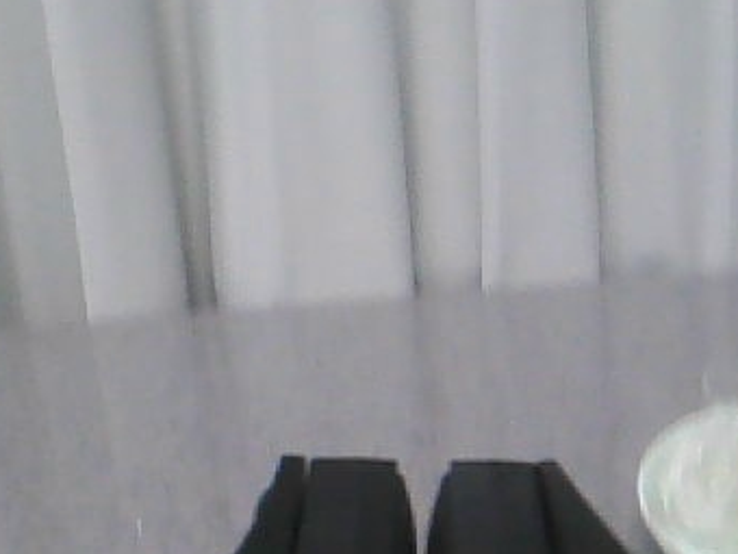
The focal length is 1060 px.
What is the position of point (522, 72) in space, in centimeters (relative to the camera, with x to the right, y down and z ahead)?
(10.0, -13.3, 69.2)

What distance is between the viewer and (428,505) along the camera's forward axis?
0.410m

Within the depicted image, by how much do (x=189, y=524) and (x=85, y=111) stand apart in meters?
0.379

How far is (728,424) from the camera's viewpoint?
0.411 m

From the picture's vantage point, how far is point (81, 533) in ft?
1.382

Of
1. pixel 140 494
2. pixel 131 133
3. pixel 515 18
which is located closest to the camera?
pixel 140 494

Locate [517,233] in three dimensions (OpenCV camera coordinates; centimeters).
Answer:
(10.2, -3.0, 72.2)

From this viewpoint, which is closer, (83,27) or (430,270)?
(83,27)

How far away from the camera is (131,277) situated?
747 mm

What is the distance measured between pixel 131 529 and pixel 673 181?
0.460 metres

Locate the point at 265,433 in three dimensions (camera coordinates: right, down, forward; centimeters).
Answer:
(-4.9, 7.4, 50.8)

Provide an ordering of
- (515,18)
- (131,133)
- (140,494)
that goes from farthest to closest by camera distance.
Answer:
(131,133) > (515,18) > (140,494)

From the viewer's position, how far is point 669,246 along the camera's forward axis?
734mm

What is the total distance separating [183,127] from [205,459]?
1.069 ft

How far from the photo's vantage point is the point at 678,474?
1.256ft

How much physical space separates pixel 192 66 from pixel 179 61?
0.41 inches

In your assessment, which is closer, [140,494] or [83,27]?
[140,494]

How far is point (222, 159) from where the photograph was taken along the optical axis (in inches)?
28.82

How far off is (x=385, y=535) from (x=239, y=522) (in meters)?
0.327

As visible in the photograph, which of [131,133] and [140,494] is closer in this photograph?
[140,494]

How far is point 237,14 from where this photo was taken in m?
0.696

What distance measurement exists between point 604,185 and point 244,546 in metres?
0.664

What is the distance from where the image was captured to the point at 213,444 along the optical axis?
499 millimetres
